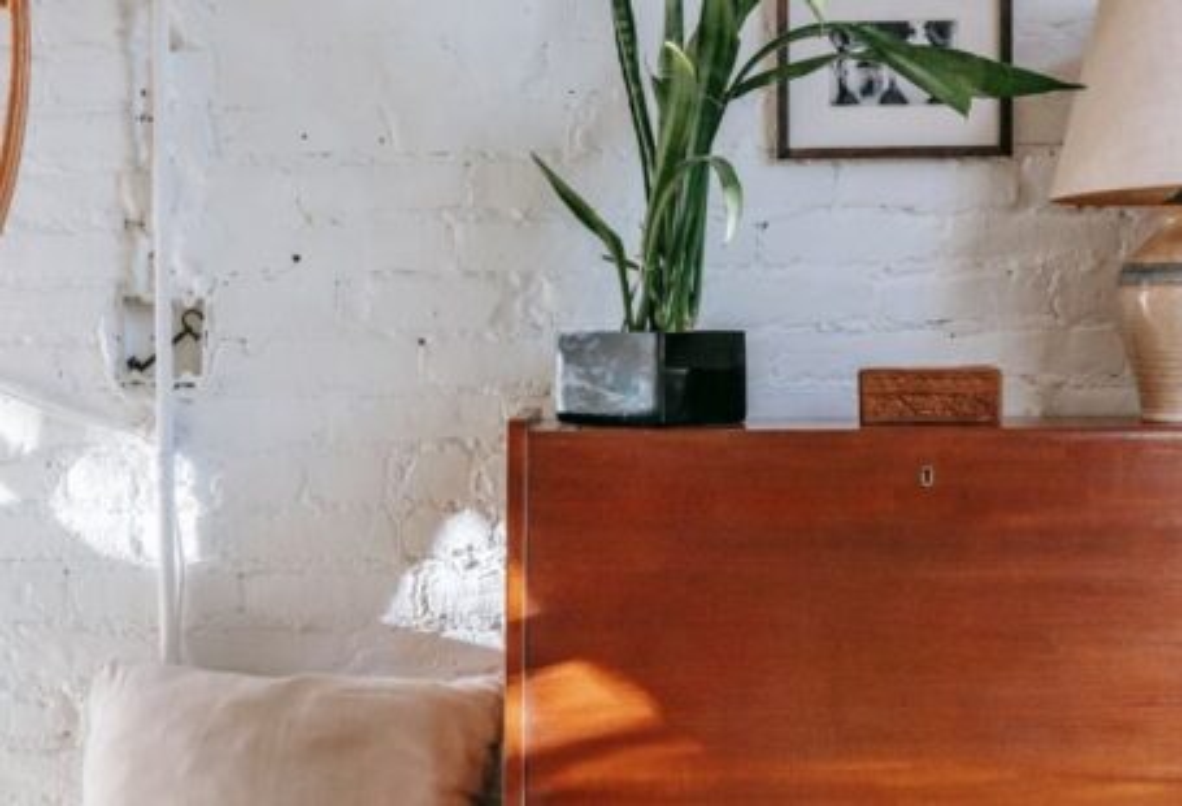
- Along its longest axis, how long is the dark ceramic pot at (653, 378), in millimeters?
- around 198 mm
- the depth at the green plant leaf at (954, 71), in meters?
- around 1.790 m
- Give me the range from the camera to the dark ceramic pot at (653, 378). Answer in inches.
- around 70.5 in
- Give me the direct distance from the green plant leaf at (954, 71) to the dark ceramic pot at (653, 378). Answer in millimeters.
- around 444 mm
